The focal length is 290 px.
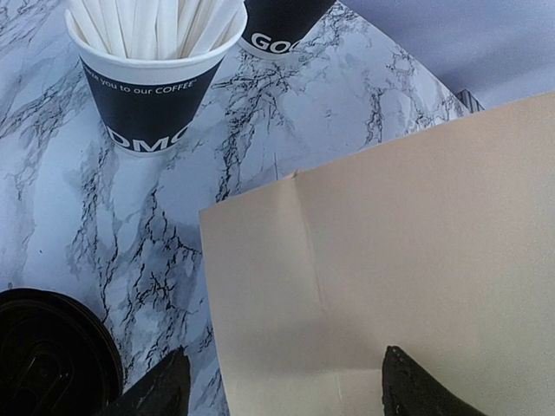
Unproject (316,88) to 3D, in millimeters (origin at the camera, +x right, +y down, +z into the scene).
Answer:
(35, -129, 282)

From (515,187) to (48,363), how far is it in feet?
0.73

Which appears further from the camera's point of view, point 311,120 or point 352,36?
point 352,36

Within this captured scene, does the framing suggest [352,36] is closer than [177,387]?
No

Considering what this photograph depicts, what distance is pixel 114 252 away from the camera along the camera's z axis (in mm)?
166

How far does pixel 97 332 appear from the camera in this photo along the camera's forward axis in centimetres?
11.4

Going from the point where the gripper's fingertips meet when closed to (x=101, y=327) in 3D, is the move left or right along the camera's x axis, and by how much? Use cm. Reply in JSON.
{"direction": "left", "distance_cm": 9.7}

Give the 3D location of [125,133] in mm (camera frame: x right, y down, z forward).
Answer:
(-94, -48, 153)

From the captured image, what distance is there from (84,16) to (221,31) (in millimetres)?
65

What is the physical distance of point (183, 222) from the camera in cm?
19.1

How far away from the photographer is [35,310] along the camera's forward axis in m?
0.10

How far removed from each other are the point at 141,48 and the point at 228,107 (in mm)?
112

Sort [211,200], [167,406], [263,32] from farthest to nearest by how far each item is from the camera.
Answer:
1. [263,32]
2. [211,200]
3. [167,406]

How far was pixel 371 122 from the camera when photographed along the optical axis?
0.993ft

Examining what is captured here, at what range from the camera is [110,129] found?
154mm

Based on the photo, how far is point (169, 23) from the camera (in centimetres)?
12.3

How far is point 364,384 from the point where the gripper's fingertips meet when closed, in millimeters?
35

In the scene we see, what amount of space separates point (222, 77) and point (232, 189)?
10.7 centimetres

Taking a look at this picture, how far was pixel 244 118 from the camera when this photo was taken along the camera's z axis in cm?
23.5

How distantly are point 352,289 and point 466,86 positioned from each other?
1.944 ft

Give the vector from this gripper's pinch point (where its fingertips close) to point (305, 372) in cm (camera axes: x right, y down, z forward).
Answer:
(0.9, 1.5, 2.1)

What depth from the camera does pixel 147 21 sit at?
11.3 centimetres

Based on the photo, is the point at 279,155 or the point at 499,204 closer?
the point at 499,204

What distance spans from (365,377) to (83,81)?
0.27 meters

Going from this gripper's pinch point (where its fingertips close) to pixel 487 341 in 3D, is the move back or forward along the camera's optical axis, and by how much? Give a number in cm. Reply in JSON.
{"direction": "back", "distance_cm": 1.7}

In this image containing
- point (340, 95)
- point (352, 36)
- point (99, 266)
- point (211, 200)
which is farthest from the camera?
point (352, 36)

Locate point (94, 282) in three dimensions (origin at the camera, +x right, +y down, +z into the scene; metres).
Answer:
(-0.119, 0.043, 0.155)
